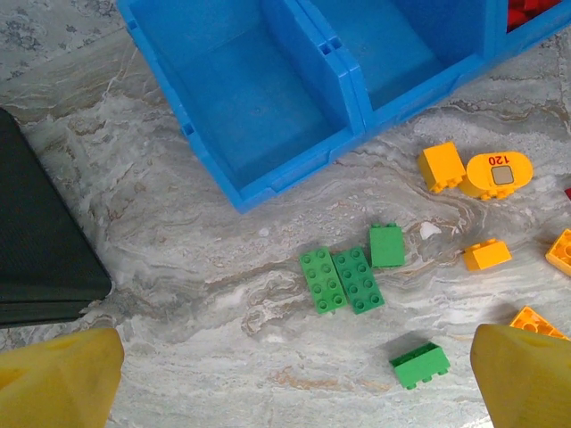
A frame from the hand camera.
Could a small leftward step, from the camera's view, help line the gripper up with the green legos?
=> No
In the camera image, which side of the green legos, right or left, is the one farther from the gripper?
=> Right
